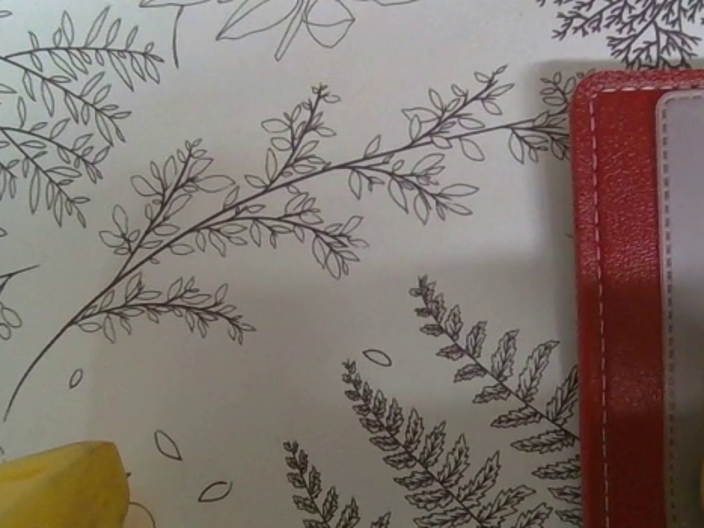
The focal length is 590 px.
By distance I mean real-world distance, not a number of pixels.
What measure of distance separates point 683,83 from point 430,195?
45mm

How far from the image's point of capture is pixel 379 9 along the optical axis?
0.107 meters

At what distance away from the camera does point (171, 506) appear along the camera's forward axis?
11.2cm

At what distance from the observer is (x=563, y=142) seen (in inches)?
3.95

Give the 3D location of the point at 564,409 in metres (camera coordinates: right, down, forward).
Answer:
(0.037, 0.025, 0.099)

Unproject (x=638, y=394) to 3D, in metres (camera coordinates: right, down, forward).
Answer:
(0.047, 0.021, 0.092)

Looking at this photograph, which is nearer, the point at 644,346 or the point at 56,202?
the point at 644,346

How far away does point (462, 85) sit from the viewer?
0.104 metres

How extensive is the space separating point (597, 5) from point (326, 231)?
6.3 centimetres

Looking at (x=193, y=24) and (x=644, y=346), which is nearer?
(x=644, y=346)

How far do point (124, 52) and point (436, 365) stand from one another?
0.279 feet

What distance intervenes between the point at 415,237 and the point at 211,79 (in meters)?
0.049

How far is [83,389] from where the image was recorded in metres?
0.116

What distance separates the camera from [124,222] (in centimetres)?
11.6

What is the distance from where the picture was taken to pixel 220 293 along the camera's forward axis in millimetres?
112

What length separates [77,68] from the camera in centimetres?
11.9

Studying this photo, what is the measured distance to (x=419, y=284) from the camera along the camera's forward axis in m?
0.104

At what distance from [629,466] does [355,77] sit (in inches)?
3.25

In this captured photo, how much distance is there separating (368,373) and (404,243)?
0.95 inches

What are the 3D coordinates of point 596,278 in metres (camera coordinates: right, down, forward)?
(0.040, 0.002, 0.092)
